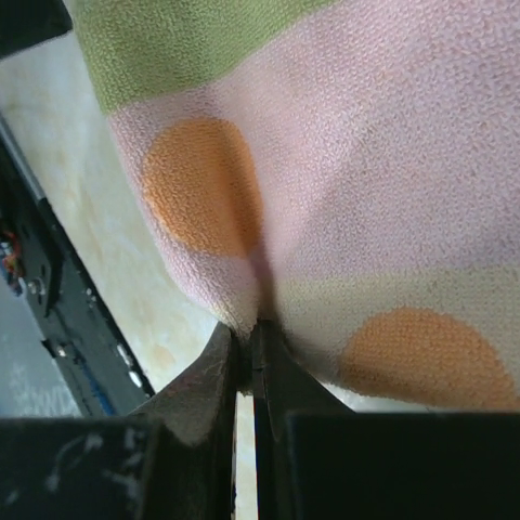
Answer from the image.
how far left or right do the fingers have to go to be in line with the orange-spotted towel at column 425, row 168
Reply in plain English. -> Measured sideways from the fingers, the position of the orange-spotted towel at column 425, row 168 is 0.037 metres to the right.
